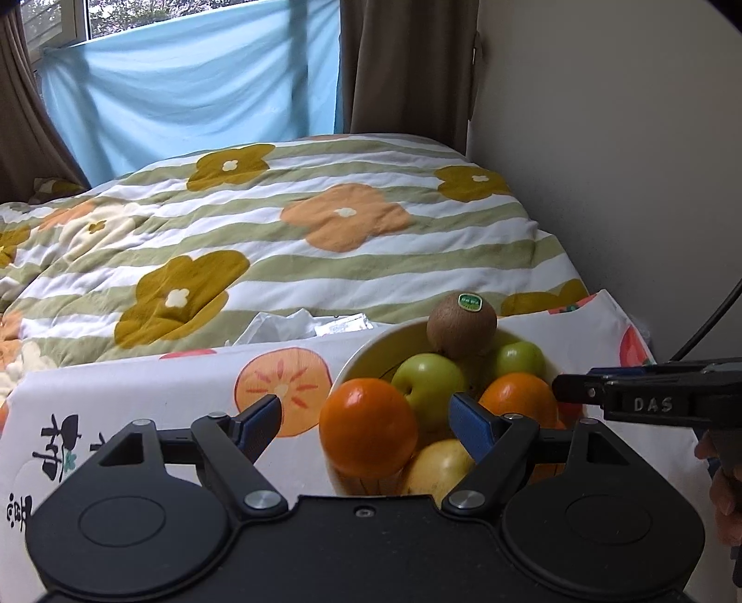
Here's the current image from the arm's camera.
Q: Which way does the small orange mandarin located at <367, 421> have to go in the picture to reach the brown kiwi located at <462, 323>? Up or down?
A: up
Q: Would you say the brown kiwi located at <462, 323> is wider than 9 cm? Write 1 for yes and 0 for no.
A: 0
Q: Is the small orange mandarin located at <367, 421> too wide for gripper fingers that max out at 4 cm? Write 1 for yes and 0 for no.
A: 1
